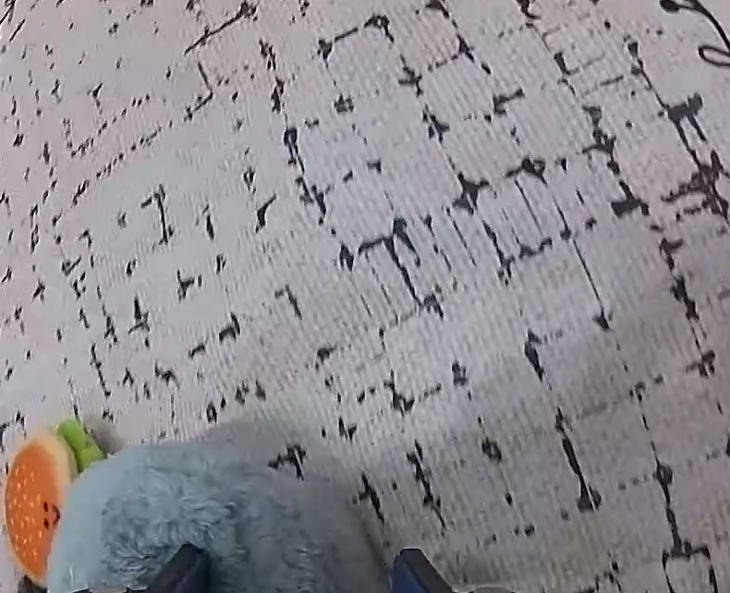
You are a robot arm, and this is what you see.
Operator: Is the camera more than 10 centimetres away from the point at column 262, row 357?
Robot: Yep
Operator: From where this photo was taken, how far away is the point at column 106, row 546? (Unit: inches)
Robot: Around 5.2 inches
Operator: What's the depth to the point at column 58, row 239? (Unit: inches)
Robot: Around 10.1 inches
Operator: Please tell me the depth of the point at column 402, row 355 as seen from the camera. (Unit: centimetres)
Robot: Around 17.9 centimetres
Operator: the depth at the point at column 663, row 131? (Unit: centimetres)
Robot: Around 15.9 centimetres
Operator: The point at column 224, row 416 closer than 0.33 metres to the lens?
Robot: Yep
